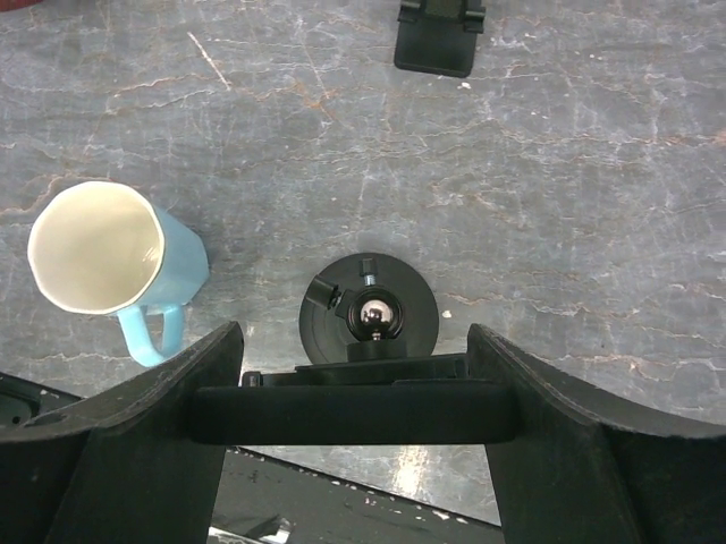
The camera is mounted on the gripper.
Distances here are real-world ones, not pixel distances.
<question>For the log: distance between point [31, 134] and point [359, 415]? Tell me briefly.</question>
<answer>From point [31, 134] to point [359, 415] it is 443 mm.</answer>
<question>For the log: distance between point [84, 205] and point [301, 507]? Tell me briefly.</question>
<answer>From point [84, 205] to point [301, 507] it is 270 mm.</answer>
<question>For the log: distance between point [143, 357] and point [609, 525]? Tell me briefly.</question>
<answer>From point [143, 357] to point [609, 525] it is 264 mm.</answer>
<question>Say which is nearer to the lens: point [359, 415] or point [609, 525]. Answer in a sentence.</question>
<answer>Measured from the camera, the closer of point [359, 415] and point [609, 525] is point [609, 525].</answer>
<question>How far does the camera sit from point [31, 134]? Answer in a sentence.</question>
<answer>The distance between the camera and point [31, 134] comes out to 391 mm.</answer>
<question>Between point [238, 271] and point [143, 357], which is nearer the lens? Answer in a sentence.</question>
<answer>Of point [143, 357] and point [238, 271], the one in front from the camera's view is point [143, 357].</answer>
